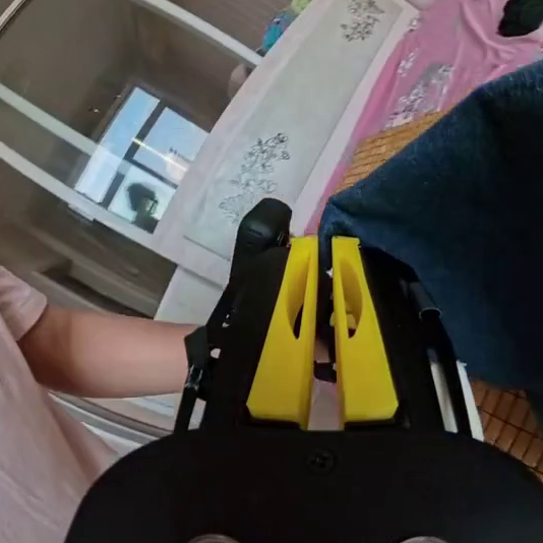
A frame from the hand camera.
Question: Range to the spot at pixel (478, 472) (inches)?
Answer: Looks like 1.5 inches.

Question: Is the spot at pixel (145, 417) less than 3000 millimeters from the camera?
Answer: Yes

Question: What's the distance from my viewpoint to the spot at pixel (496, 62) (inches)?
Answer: Somewhere near 18.4 inches.

